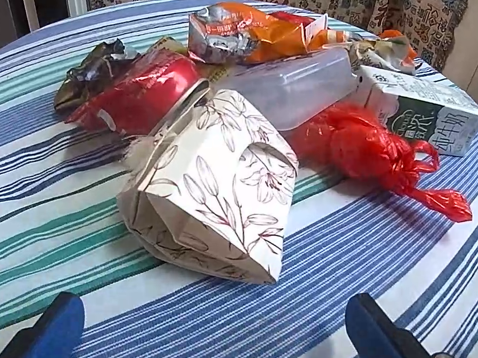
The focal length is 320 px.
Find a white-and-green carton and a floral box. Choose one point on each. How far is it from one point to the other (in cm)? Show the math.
White-and-green carton: at (415, 107), depth ≈ 18.3 cm
Floral box: at (209, 200), depth ≈ 12.0 cm
Difference across the image ≈ 15.7 cm
Depth difference = 18.3 - 12.0 = 6.3 cm
Distance = sqrt(difference across the image^2 + depth difference^2) = sqrt(15.7^2 + 6.3^2) = 16.9 cm
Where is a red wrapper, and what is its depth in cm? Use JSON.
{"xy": [134, 105], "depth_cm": 15.7}
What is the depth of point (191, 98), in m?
0.157
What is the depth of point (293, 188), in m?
0.180
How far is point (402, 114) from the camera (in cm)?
18.9
